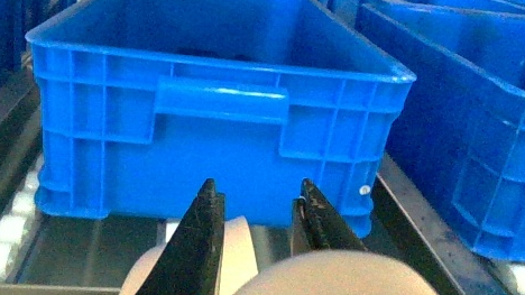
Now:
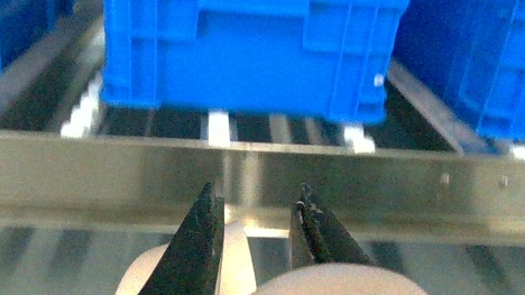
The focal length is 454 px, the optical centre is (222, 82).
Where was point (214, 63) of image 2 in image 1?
[174, 168]
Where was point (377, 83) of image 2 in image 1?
[363, 191]
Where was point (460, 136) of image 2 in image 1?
[456, 261]
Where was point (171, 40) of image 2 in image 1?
[122, 142]
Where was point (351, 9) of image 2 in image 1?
[337, 114]
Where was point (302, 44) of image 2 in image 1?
[278, 150]
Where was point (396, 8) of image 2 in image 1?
[388, 113]
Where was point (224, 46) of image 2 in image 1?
[186, 150]
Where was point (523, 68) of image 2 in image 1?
out of view
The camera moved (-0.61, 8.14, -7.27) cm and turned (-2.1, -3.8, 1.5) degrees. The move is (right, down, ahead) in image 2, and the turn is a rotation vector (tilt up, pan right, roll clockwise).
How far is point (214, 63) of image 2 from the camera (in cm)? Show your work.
In image 1: (174, 168)
Lens distortion: small
Corrected for the turn = (174, 168) rotated by (2.1, 3.8, -1.5) degrees = (207, 151)
Parallax in y = 151 − 63 = 88 px
Pixels from centre = 151 − 82 = 69 px
Depth = (focal length × move down − pixels from centre × move ahead) / parallax = (454 × 8.14 − 69 × (-7.27)) / 88 = (3695.56 − (-501.63)) / 88 = 4197.19 / 88 = 47.7 cm
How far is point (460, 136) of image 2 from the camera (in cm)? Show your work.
In image 1: (456, 261)
Lens distortion: small
Corrected for the turn = (456, 261) rotated by (2.1, 3.8, -1.5) degrees = (497, 242)
Parallax in y = 242 − 136 = 106 px
Pixels from centre = 242 − 82 = 160 px
Depth = (focal length × move down − pixels from centre × move ahead) / parallax = (454 × 8.14 − 160 × (-7.27)) / 106 = (3695.56 − (-1163.2)) / 106 = 4858.76 / 106 = 45.8 cm
